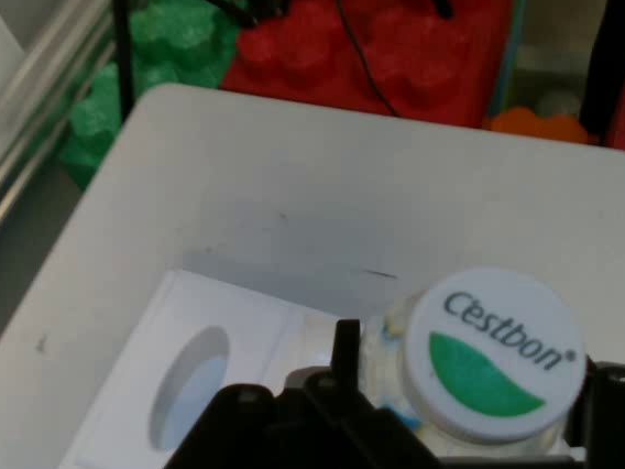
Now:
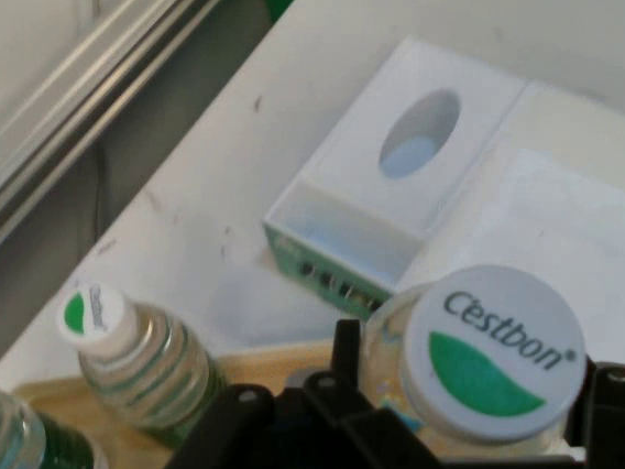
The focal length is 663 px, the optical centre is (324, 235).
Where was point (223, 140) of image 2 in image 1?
[6, 397]
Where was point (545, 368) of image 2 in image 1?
moved
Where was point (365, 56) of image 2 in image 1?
[153, 265]
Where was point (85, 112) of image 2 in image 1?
out of view
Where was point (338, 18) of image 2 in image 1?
[121, 224]
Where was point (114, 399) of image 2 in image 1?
out of view
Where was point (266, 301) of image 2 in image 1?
out of view
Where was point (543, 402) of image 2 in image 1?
moved
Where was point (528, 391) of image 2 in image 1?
moved
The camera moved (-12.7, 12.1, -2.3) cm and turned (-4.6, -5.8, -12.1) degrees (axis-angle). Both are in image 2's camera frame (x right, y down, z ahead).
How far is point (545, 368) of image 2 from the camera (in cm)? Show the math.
Match in image 1: it moved, so can't triangulate
Estimated depth ≈ 14.0 cm
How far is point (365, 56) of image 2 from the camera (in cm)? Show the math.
Match in image 1: (153, 265)
Lens distortion: small
With the camera's turn undone = (153, 265) rotated by (4.6, 5.8, 12.1) degrees = (225, 183)
Shift in x = 225 − 365 = -140 px
Pixels from centre = 225 − 324 = -99 px
Depth = (focal length × move right − pixels from centre × move ahead) ÷ shift = (663 × (-12.7) − (-99) × (-2.3)) ÷ (-140) = (-8420.1 − 227.7) ÷ (-140) = -8647.8 ÷ (-140) = 61.8 cm
